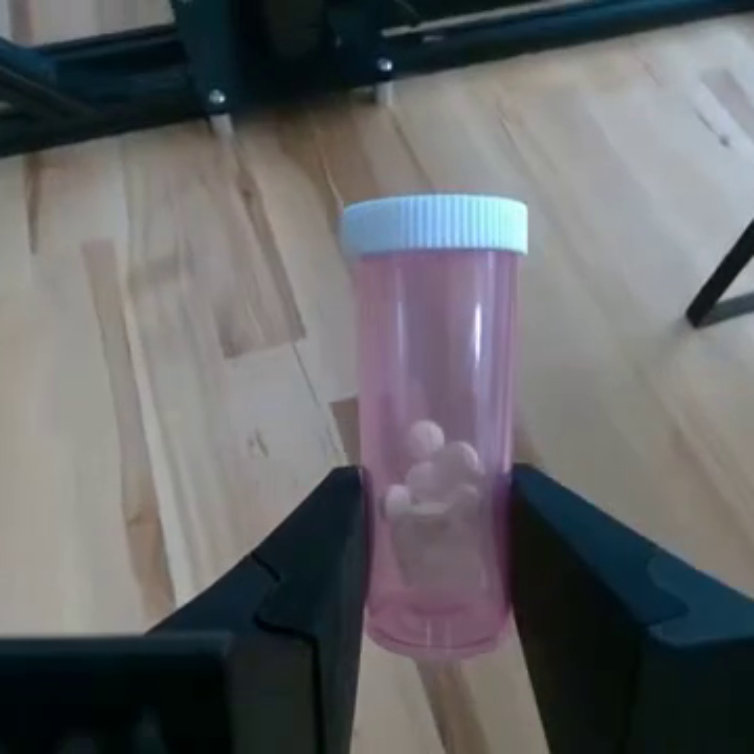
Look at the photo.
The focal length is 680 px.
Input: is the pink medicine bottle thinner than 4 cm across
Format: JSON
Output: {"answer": true}
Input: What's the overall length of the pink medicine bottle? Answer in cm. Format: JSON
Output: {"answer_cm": 6.5}
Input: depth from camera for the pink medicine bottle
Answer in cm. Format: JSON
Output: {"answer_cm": 9.6}
